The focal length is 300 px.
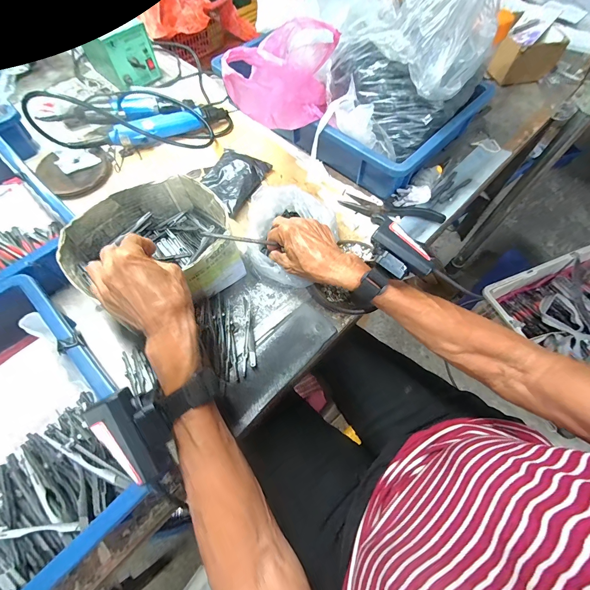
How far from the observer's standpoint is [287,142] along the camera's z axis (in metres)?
0.554

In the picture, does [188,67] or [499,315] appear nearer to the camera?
[188,67]

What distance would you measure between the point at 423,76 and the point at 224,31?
0.773 metres

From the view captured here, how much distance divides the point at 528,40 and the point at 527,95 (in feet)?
0.405

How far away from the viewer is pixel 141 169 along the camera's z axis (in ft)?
1.718

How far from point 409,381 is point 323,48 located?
52.5cm

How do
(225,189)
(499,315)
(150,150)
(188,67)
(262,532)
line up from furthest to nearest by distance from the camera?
1. (499,315)
2. (188,67)
3. (150,150)
4. (225,189)
5. (262,532)

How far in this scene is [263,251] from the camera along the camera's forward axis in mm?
406

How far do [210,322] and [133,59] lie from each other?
585 millimetres

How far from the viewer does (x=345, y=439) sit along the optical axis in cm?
46.4

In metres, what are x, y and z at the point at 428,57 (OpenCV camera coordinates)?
(0.170, -0.302, 0.383)

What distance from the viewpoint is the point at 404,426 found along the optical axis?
42.8cm

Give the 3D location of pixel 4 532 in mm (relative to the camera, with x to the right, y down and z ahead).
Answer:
(-239, 196, 248)

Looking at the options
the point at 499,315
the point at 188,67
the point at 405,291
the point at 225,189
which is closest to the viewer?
the point at 405,291

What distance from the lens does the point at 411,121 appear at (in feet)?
1.505

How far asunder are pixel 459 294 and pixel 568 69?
0.688 metres

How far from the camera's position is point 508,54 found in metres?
0.599

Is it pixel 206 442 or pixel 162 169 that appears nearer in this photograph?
pixel 206 442

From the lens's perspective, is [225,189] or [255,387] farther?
[225,189]

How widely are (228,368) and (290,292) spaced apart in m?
0.132

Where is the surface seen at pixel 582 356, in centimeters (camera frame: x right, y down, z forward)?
(81.8, 17.6, 85.7)

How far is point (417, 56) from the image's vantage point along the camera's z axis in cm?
38.7

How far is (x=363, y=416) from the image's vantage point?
0.467 m
